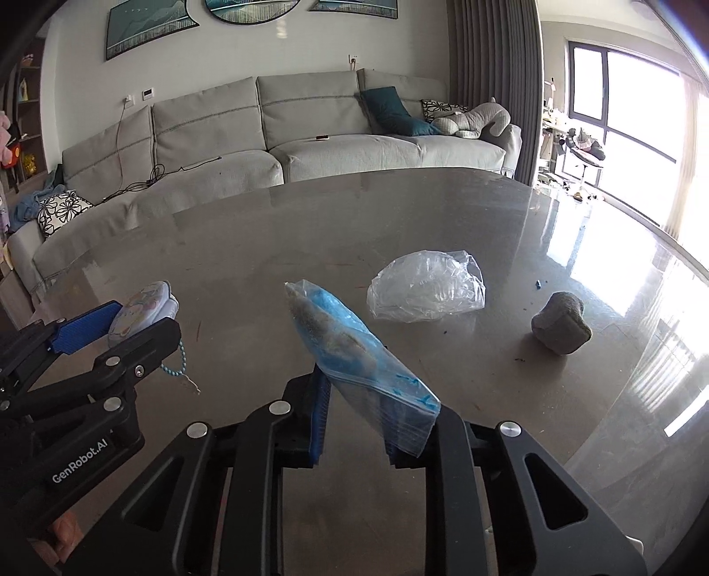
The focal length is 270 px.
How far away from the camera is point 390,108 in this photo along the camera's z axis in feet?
5.083

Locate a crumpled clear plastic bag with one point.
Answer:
(426, 288)

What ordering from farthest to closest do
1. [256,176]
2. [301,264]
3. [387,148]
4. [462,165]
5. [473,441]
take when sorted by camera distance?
[462,165]
[387,148]
[256,176]
[301,264]
[473,441]

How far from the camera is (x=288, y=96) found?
143.2 cm

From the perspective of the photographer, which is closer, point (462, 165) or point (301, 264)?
point (301, 264)

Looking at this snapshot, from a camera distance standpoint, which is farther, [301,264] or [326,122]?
[326,122]

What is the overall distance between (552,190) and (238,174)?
2.887 metres

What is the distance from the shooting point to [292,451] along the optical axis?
65 millimetres

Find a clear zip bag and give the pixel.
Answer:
(350, 350)

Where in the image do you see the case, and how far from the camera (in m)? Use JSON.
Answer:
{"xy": [142, 306], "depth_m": 0.114}

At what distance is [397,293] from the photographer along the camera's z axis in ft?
0.707

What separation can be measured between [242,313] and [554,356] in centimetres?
29.9

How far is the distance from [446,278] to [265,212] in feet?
1.230

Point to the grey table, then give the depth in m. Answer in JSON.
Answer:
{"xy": [266, 231], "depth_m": 0.400}

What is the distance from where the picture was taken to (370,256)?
328mm

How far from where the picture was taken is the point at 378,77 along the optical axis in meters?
1.567

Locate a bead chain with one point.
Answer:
(180, 368)

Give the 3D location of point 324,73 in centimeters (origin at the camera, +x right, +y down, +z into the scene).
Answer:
(-21.4, -154.6, 147.1)

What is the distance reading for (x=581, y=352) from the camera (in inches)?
7.43

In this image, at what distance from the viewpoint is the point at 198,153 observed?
4.277 feet

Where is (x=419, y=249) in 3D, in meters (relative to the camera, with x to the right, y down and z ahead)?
(0.083, -0.054, 0.339)

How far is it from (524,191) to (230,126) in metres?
1.634

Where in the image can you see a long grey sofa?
[310, 133]
